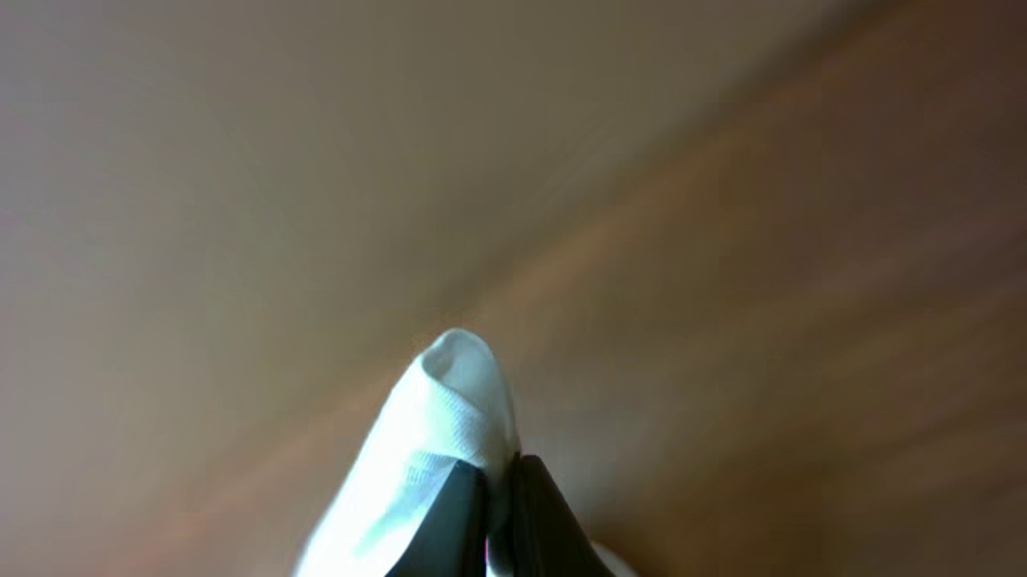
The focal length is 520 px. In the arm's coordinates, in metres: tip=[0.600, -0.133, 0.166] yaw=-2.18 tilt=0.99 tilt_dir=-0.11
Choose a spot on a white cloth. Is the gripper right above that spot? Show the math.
White cloth: at (443, 423)
Spot straight below the gripper: (742, 493)
Error right in the picture ≈ -0.010 m
Error up in the picture ≈ 0.009 m
Picture right, in the arm's axes = (cos(yaw), sin(yaw)) = (cos(-2.18), sin(-2.18)) = (-0.572, -0.820)
Picture up, in the arm's axes = (-sin(yaw), cos(yaw)) = (0.820, -0.572)
Move = error right × picture right + error up × picture up = -0.010 × (-0.572, -0.820) + 0.009 × (0.820, -0.572) = (0.013, 0.003) m
New position = tip + move = (0.600, -0.133) + (0.013, 0.003) = (0.613, -0.130) m
Length of the move = √(0.013² + 0.003²) = 0.013 m
Lined up (within 0.02 m)? 0.013 < 0.02, so yes
